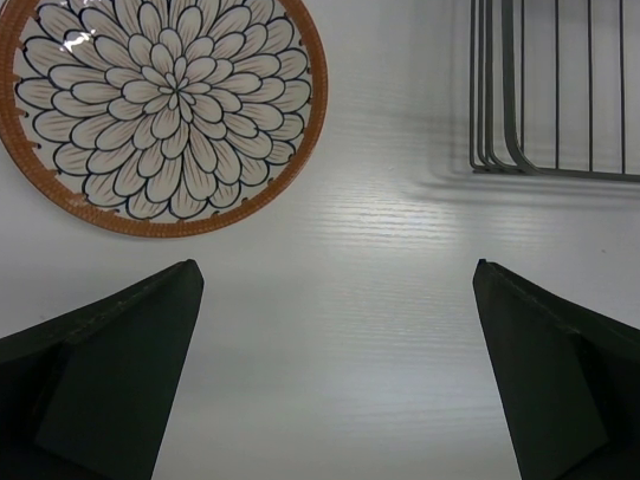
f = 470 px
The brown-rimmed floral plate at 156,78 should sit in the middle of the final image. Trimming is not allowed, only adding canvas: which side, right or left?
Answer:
left
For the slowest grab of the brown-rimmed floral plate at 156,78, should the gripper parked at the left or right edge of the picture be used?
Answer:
right
